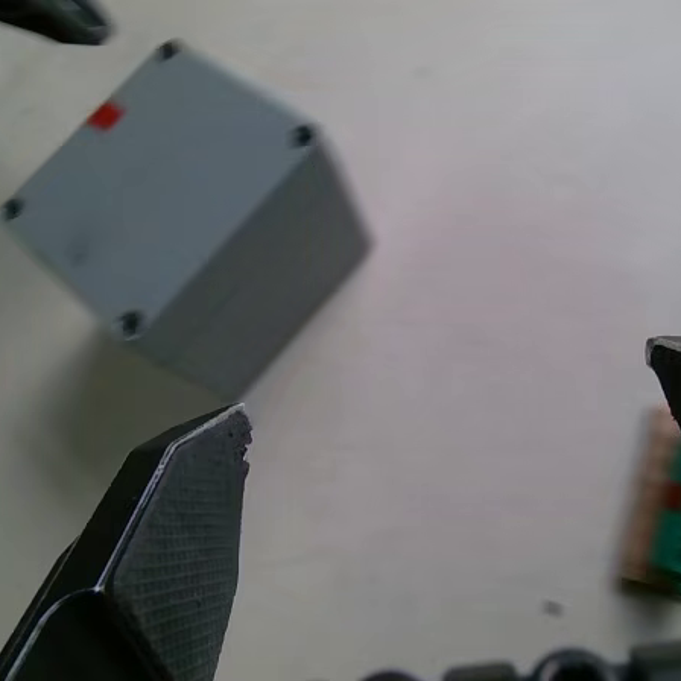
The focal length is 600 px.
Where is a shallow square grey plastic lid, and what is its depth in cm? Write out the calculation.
Pixel: (126, 212)
Opposite edges: (64, 278), (246, 87)
Apparent size = √((246 − 64)² + (278 − 87)²) = 264 px
Actual size ≈ 7.1 cm
Depth = focal length × actual size ÷ apparent size = 600 × 7.1 ÷ 264 = 16.1 cm
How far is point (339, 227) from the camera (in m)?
0.184
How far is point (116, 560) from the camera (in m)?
0.062
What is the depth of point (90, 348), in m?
0.203
